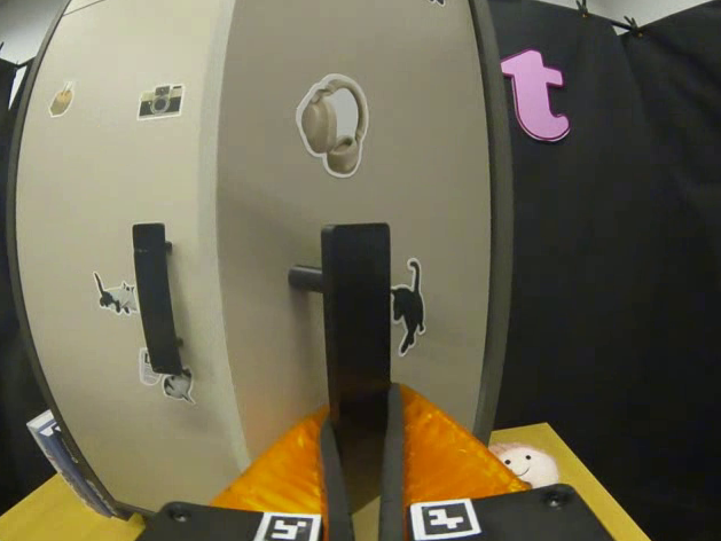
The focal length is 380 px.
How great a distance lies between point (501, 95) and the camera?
0.416 ft

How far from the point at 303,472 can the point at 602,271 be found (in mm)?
398

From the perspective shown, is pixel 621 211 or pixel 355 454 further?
pixel 621 211

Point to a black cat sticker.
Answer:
(408, 307)

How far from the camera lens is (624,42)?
322 mm

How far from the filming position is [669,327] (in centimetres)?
32.7

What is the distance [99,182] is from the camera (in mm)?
122

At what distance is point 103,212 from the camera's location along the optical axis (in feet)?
0.406

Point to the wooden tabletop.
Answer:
[59, 532]

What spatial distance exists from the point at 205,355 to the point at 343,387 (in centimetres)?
6.6

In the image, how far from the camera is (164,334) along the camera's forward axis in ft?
0.395

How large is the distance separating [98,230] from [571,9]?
0.587 m

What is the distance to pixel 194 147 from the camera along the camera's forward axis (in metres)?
0.121

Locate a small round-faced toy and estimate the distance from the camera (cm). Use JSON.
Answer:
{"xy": [524, 461], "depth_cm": 23.7}

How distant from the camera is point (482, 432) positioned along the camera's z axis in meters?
0.149

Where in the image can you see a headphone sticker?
[334,123]

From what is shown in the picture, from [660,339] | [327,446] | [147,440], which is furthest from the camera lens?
[660,339]

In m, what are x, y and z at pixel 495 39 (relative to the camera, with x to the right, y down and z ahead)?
(0.059, -0.113, 0.122)

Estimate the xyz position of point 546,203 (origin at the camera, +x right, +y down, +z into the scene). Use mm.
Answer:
(196, -78, 347)

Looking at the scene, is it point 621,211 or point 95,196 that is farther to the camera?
point 621,211

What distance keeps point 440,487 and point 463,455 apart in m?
0.017
